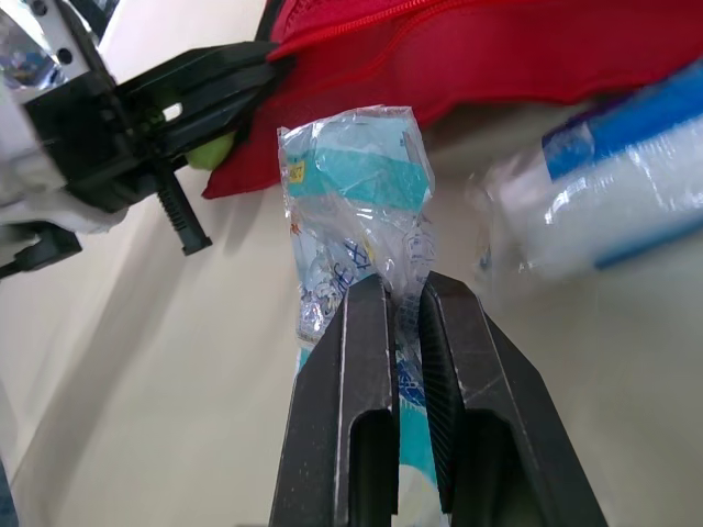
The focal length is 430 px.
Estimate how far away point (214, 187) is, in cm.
21.6
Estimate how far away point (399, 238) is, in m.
0.095
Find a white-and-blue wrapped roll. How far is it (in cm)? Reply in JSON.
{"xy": [610, 202], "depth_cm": 9.7}
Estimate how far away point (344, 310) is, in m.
0.078
